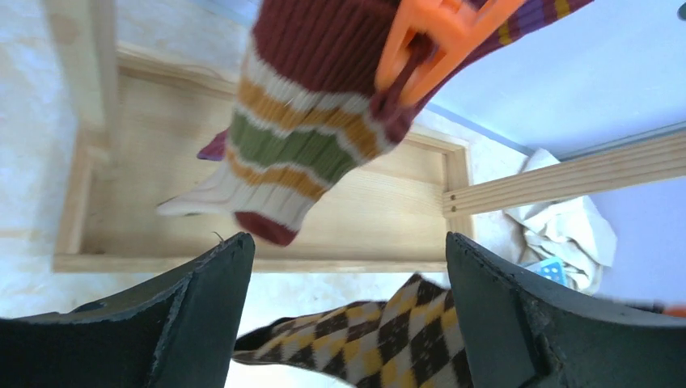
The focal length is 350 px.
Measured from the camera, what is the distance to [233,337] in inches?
4.87

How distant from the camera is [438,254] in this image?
2.000ft

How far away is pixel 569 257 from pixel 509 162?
239 millimetres

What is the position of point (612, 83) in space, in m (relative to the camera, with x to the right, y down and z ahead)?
(0.479, -0.201, 0.627)

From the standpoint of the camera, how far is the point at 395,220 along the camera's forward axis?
57.2 cm

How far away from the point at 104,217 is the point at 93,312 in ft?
1.167

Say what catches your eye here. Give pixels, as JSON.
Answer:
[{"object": "sock", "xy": [389, 335]}, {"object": "orange peg", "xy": [438, 41]}]

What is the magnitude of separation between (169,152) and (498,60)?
0.534m

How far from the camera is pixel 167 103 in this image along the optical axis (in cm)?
41.4

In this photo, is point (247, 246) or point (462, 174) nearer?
point (247, 246)

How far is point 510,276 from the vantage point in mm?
94

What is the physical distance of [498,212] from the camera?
0.735 m

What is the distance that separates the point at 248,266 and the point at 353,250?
0.381 metres

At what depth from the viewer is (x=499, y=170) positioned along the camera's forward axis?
773 mm

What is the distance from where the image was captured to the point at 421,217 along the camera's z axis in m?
0.605

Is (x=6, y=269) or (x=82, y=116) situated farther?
(x=6, y=269)

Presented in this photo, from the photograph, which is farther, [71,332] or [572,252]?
[572,252]

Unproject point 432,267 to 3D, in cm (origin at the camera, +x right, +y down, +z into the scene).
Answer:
(13.7, 12.0, 57.2)
